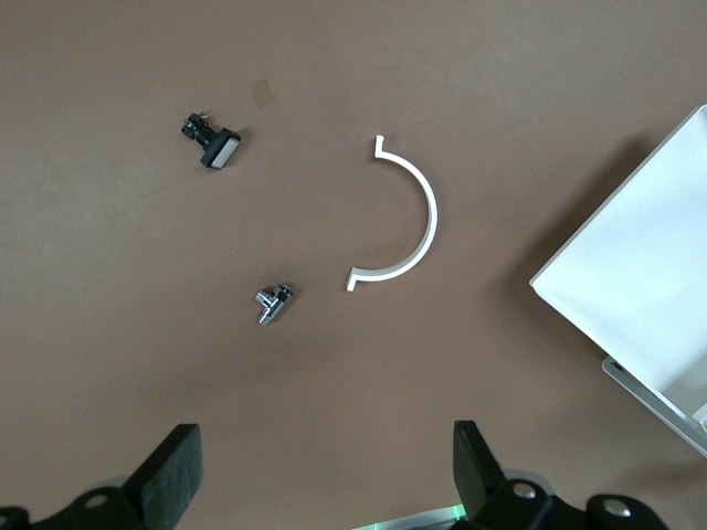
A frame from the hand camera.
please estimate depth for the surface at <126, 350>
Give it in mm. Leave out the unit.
591

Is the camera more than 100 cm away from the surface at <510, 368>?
No.

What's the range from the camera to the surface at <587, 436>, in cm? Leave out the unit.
60.8

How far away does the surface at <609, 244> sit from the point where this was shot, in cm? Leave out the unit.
46.4

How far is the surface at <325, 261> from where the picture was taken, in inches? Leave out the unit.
21.8

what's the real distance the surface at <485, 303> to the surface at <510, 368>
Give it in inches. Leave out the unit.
4.0

